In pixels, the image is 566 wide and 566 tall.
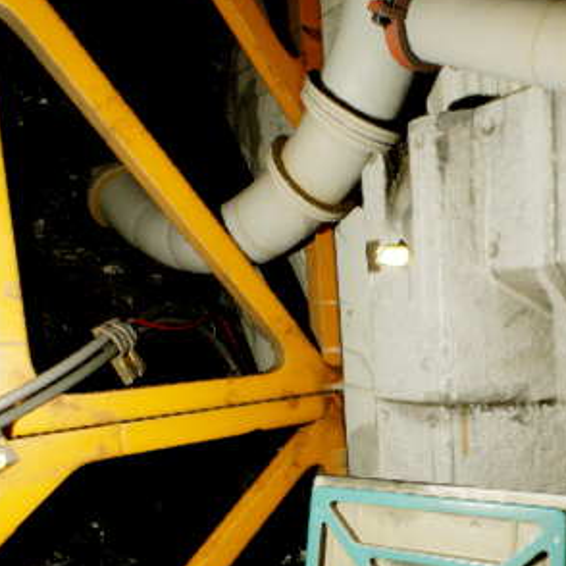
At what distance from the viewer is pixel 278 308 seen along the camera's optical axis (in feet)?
14.9

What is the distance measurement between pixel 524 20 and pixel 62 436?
318cm

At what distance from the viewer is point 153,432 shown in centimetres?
397

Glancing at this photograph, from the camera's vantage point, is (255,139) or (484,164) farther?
(255,139)

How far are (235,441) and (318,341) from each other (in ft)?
5.62

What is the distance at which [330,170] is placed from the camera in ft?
12.7

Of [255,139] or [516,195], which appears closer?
[516,195]

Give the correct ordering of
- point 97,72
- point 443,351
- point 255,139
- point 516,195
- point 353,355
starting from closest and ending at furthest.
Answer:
1. point 516,195
2. point 443,351
3. point 97,72
4. point 353,355
5. point 255,139

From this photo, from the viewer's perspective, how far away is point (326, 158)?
383cm

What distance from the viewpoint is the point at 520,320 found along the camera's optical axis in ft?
10.5

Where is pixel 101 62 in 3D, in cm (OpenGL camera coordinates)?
(-135, 165, -561)

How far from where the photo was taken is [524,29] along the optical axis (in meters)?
2.74

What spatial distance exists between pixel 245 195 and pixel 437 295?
5.14 feet

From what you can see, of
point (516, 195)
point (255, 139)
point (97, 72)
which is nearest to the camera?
point (516, 195)

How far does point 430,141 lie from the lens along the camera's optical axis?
345 centimetres

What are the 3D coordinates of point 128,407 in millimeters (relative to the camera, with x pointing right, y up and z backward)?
(-921, -782, -3908)

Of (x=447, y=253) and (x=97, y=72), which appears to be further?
(x=97, y=72)

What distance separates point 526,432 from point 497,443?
0.57ft

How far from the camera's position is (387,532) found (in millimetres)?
3211

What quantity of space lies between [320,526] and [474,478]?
36.9 inches

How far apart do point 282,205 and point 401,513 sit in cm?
204

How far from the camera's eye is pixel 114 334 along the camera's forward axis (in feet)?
13.4

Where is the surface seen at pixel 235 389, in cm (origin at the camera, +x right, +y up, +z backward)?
(-31, -75, -429)
